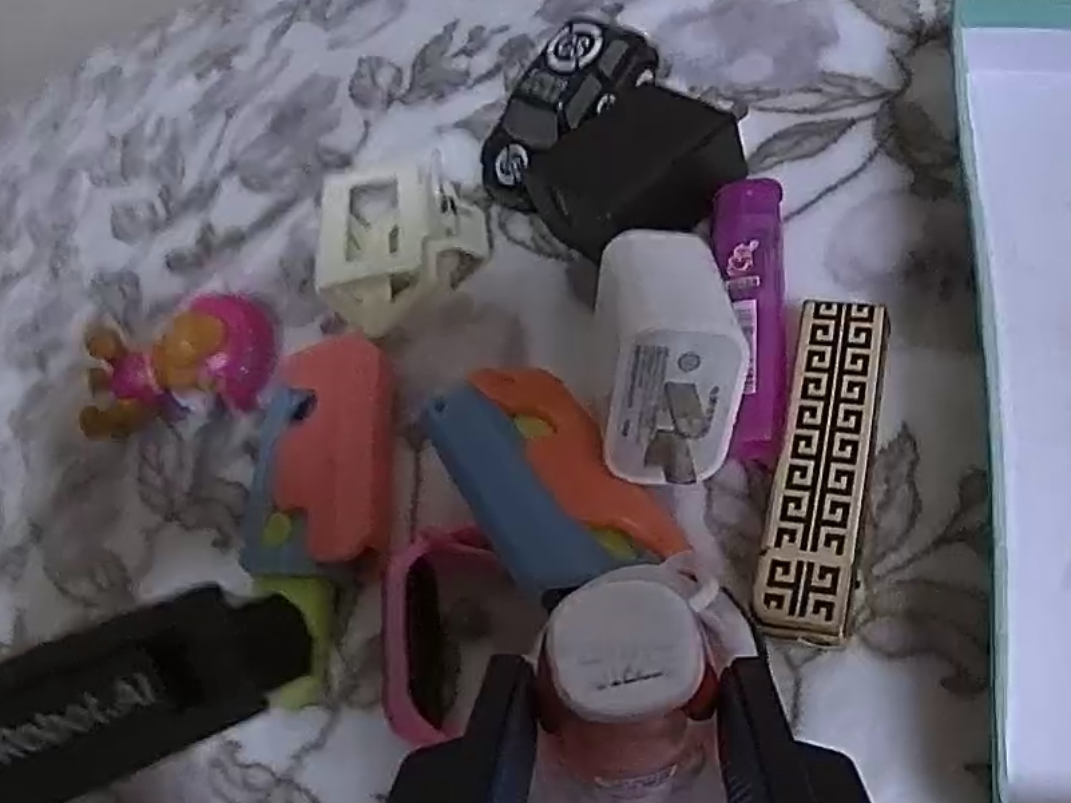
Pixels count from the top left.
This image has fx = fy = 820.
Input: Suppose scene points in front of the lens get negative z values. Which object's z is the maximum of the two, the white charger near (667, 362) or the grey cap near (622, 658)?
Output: The grey cap
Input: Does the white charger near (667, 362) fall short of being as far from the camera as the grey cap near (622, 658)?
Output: No
